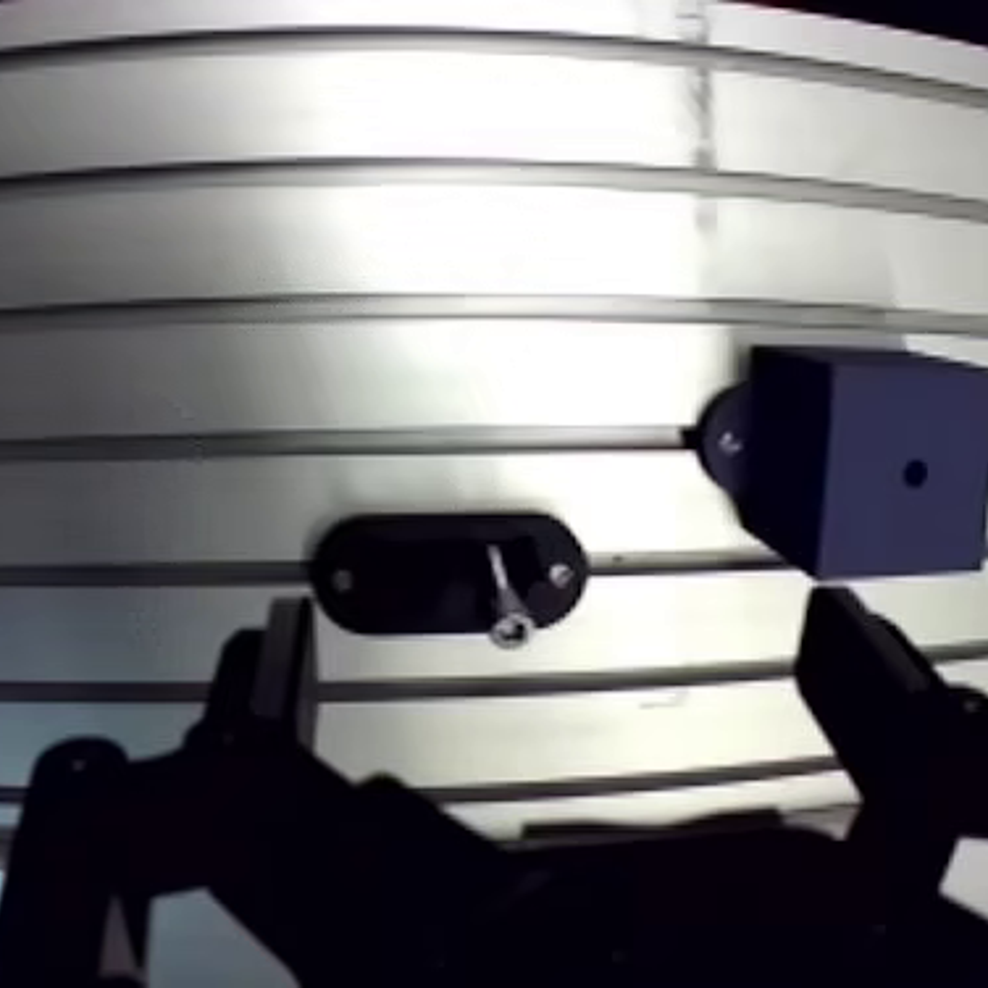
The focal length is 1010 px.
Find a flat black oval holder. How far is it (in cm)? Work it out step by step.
Location: (450, 576)
Edge pixels: (311, 580), (589, 575)
Span in the image = √((589 - 311)² + (580 - 575)²) = 278 px
Actual span ≈ 10.5 cm
Distance from the camera = focal length · actual span / span in the image = 1010 · 10.5 / 278 = 38.1 cm
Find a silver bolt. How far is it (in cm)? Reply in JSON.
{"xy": [503, 589], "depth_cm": 36.3}
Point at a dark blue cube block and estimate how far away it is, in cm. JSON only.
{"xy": [876, 466], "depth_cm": 31.3}
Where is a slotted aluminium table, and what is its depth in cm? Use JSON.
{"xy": [67, 316], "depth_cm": 36.0}
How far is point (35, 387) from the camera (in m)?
0.362
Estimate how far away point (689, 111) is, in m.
0.349
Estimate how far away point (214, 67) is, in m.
0.338
